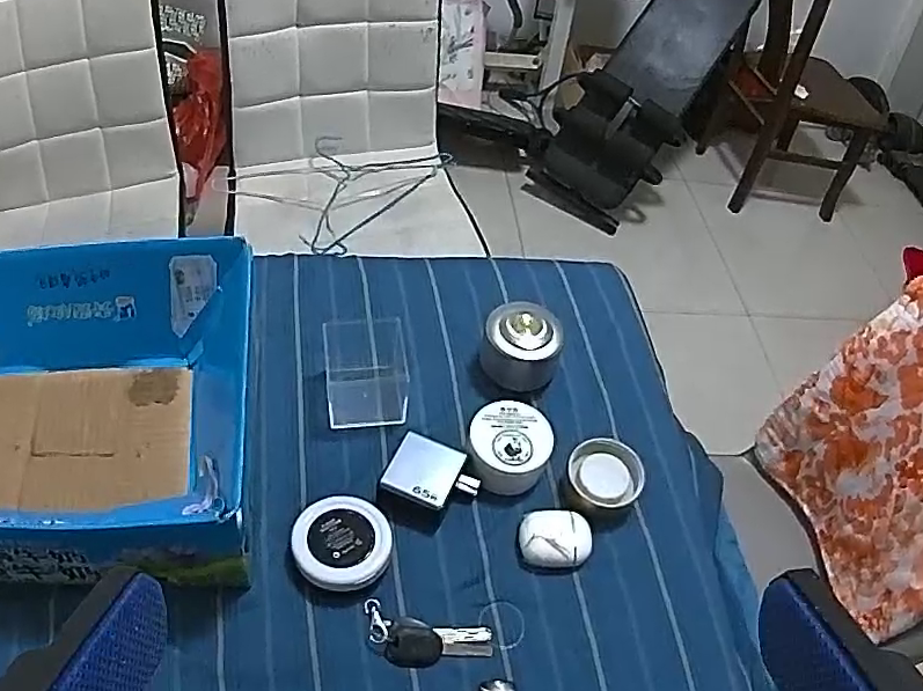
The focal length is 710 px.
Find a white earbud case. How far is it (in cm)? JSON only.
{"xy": [556, 538], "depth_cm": 51.8}
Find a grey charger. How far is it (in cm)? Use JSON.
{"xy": [429, 479], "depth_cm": 52.9}
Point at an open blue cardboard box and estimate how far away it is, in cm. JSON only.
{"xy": [226, 380], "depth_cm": 49.7}
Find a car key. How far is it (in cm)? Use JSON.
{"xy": [420, 642], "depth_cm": 46.8}
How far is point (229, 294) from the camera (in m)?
0.541
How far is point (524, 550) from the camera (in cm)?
51.9
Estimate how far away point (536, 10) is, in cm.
203.3
